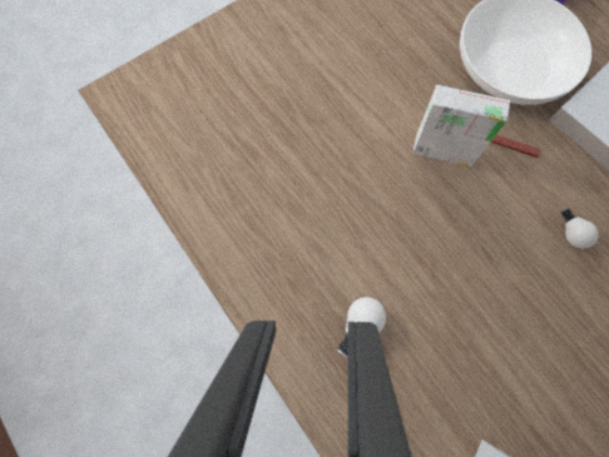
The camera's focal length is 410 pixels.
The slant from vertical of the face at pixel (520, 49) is 90 deg.
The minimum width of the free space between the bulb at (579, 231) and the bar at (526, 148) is 2.4 in.
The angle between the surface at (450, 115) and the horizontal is 89 deg.
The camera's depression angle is 75 deg.
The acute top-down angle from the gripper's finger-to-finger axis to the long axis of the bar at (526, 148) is 20 deg.
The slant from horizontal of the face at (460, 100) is 0 deg.
